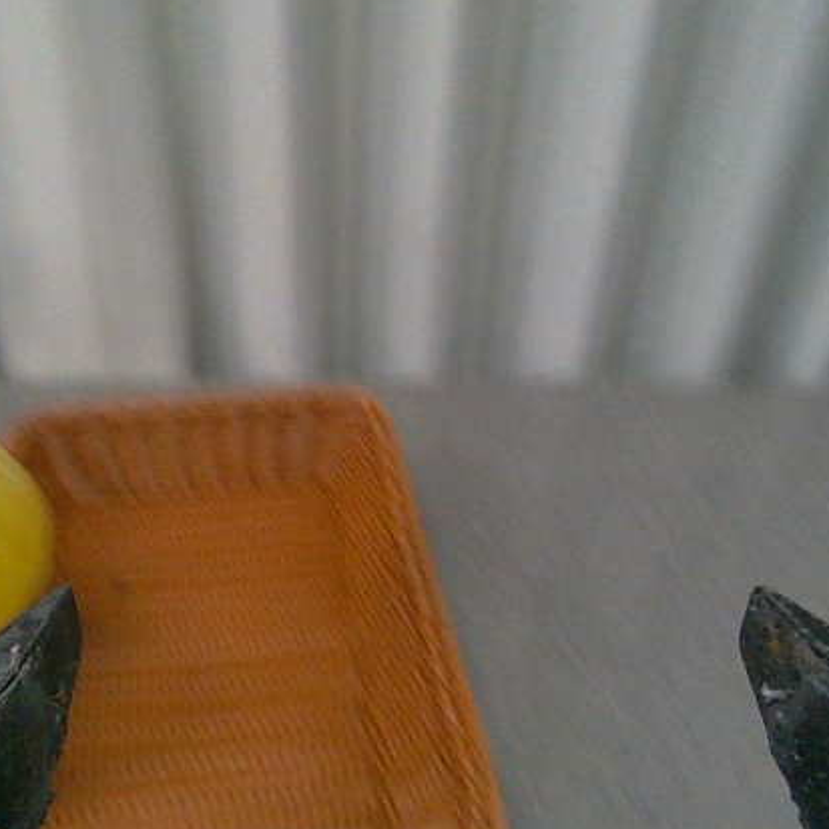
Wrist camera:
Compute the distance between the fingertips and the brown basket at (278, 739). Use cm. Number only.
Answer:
31.4
